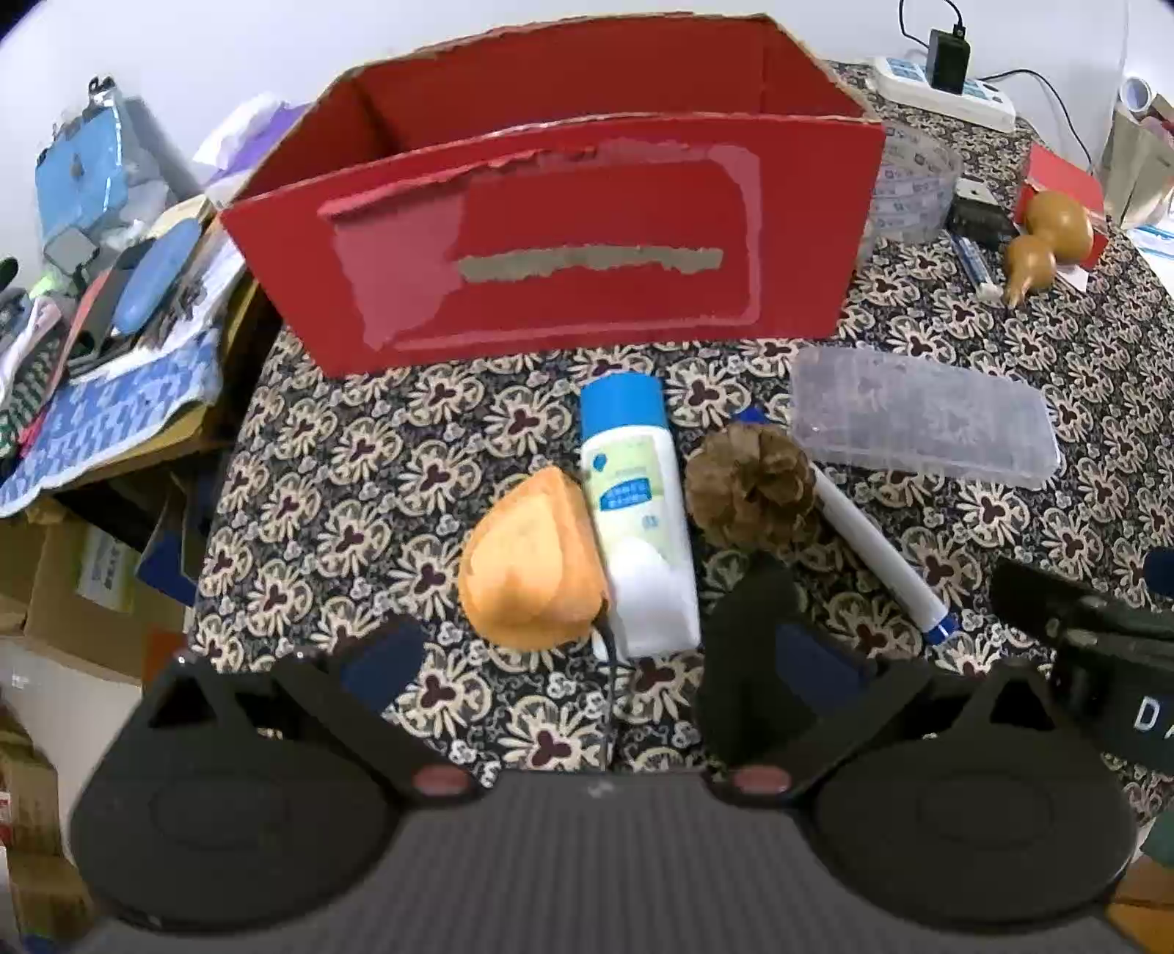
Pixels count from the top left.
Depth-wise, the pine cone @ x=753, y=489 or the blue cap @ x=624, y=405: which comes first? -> the pine cone
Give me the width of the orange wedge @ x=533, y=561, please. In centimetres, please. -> 5.7 cm
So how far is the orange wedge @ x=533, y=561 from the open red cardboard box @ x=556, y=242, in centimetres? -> 13.2 cm
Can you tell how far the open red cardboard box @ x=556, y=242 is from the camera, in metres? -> 0.214 m
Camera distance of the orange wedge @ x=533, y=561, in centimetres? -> 19.4 cm
